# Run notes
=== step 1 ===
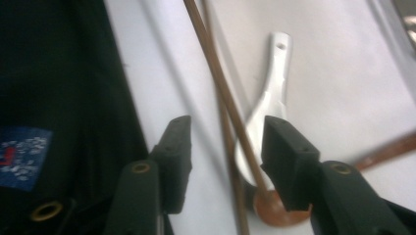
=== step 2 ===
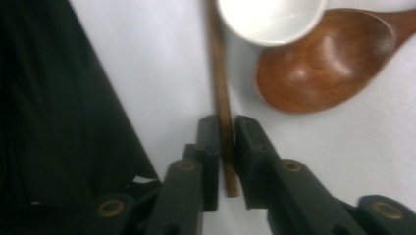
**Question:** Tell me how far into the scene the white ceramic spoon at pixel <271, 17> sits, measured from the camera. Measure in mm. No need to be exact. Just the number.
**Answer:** 82

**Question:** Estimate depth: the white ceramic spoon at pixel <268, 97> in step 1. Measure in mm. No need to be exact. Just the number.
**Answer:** 168

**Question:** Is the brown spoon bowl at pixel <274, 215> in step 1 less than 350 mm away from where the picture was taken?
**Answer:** Yes.

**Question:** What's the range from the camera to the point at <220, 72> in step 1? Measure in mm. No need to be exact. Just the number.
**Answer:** 180

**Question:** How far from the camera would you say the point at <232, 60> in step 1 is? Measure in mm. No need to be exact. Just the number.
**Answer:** 184

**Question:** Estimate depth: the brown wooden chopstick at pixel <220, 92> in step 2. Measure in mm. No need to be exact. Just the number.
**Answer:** 104

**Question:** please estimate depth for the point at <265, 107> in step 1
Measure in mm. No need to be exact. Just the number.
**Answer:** 168

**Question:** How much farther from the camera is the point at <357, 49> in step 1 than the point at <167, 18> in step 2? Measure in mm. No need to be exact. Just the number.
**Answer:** 100

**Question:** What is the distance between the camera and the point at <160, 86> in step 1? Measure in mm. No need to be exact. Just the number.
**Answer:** 173

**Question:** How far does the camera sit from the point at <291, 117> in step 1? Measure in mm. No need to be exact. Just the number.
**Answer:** 182

